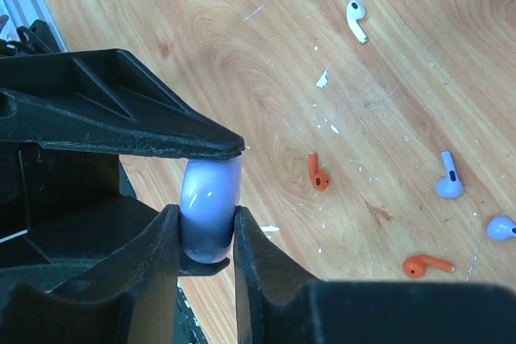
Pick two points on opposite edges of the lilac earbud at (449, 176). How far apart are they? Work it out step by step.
Real span ≈ 3.2 cm
Opposite edges: (449, 152), (449, 198)
Apparent span = 198 − 152 = 46 px
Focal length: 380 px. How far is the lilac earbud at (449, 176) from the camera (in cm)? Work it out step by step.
Depth = focal length × real span / apparent span = 380 × 3.2 / 46 = 26.4 cm
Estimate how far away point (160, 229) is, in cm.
11.7
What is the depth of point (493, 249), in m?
0.26
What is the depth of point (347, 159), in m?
0.31
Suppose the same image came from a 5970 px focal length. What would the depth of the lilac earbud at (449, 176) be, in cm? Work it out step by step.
Depth = focal length × real span / apparent span = 5970 × 3.2 / 46 = 415.3 cm
